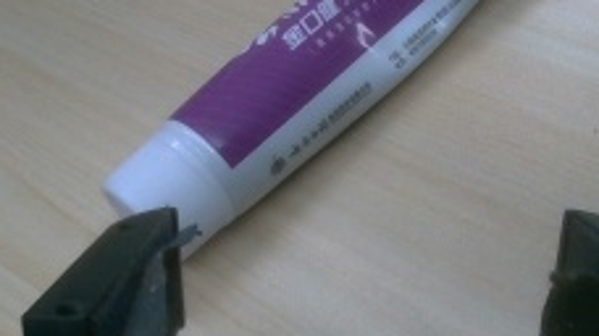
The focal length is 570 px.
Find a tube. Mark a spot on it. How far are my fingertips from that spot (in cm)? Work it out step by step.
Where the fingertips would meet: at (358, 248), depth ≈ 11.2 cm
Tube: at (345, 45), depth ≈ 15.2 cm
Ahead = object depth - fingertip depth = 15.2 - 11.2 = 4.0 cm
Right of the fingertips ≈ 0.0 cm
Down from the fingertips ≈ -5.1 cm
Distance = √(ahead² + right² + down²) = √(4.0² + 0.0² + (-5.1)²) = 6.5 cm
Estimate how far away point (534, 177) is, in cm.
15.3
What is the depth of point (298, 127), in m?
0.14
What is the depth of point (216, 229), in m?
0.14
